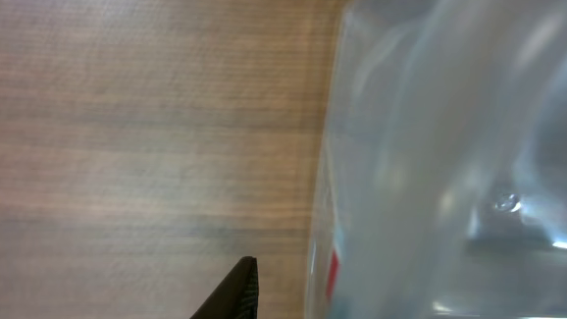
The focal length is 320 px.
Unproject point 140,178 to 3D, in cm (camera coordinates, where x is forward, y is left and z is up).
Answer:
(14.2, 6.3, -0.8)

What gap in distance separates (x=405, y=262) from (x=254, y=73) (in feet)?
0.385

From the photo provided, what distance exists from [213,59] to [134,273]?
4.82 inches

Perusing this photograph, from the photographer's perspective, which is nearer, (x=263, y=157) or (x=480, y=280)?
(x=263, y=157)

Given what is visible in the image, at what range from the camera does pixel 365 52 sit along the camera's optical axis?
0.114 metres

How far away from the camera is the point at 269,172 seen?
0.140 meters

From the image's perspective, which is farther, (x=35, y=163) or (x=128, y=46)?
(x=35, y=163)

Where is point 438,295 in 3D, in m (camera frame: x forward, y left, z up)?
(0.167, -0.082, -0.073)

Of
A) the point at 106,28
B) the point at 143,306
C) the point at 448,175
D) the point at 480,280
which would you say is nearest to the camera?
the point at 106,28

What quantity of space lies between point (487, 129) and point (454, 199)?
34mm

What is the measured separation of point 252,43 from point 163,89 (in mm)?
39

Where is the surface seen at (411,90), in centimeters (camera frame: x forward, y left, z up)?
(11.8, -4.8, 2.6)

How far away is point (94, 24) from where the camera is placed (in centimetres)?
11.3

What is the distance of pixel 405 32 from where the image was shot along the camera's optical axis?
0.109 metres

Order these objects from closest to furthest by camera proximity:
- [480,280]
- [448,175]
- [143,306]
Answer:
[448,175] → [480,280] → [143,306]

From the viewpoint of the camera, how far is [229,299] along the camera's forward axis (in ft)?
0.219

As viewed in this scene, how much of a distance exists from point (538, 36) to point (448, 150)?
4.9cm

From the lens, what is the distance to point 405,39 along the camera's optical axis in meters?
0.110

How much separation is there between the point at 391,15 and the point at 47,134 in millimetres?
142

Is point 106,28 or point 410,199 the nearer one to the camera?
point 106,28

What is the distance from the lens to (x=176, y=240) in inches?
6.26

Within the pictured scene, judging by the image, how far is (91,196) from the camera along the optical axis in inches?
5.79

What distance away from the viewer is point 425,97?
119 mm
